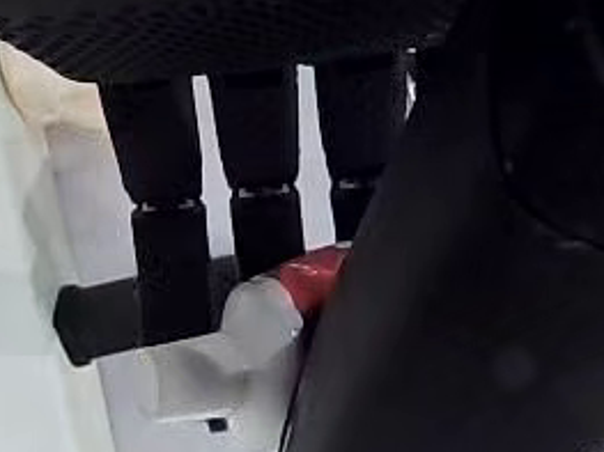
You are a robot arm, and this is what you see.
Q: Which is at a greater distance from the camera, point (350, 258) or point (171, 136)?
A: point (171, 136)
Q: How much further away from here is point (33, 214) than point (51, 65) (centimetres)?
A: 38.2cm
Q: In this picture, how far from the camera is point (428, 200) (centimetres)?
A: 5.8cm
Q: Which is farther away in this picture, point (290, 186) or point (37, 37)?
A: point (290, 186)
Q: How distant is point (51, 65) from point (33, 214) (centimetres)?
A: 41.0cm
